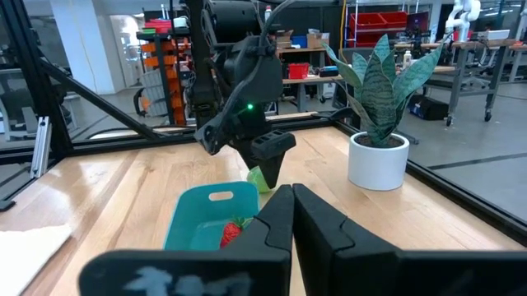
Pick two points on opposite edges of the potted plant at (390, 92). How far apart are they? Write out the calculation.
True size ~ 23.4 cm
Endpoints: (382, 37), (403, 178)
Size in pixels = sqrt((403 - 382)**2 + (178 - 37)**2) = 143 px
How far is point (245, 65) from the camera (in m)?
0.311
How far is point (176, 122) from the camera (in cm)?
259.8
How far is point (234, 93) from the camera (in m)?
0.319
